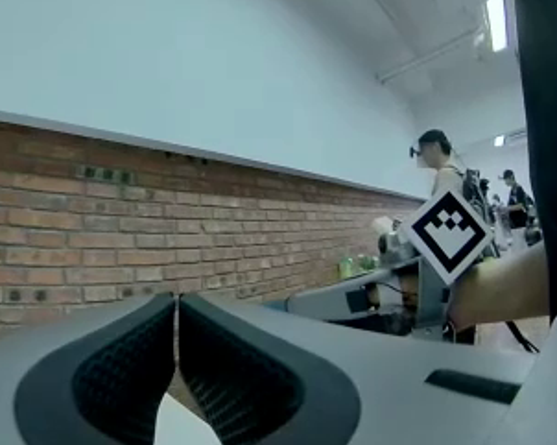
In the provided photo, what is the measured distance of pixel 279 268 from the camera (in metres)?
1.541

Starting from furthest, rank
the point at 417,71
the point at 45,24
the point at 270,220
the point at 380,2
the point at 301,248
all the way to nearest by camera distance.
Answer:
the point at 417,71, the point at 380,2, the point at 301,248, the point at 270,220, the point at 45,24

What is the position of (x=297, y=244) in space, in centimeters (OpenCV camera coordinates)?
(11.2, 12.8, 169.7)

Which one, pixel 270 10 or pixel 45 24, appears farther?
pixel 270 10

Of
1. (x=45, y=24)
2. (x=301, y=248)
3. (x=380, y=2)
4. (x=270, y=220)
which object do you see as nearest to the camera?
(x=45, y=24)

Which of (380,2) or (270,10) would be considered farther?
(380,2)

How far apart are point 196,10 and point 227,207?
97.7 centimetres

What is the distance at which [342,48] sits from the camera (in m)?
2.517

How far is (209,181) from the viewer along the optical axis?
120.4 centimetres

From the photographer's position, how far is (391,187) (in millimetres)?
2873

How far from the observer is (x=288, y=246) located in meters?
1.625

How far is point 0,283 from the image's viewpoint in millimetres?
544

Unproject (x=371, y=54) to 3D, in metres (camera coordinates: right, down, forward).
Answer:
(1.288, -1.999, 3.232)

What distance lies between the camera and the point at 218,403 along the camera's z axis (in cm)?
9.6

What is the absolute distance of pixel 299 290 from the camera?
5.492 ft

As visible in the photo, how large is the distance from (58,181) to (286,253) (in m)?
1.202

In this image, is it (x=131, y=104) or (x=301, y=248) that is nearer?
(x=131, y=104)

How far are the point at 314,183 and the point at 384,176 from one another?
3.694 feet

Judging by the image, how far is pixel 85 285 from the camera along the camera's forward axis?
75.5cm

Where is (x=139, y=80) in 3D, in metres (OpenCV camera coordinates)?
(-0.461, -0.493, 0.796)

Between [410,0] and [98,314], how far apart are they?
12.182 feet

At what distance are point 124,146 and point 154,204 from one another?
0.248 metres

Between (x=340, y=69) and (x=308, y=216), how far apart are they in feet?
4.757
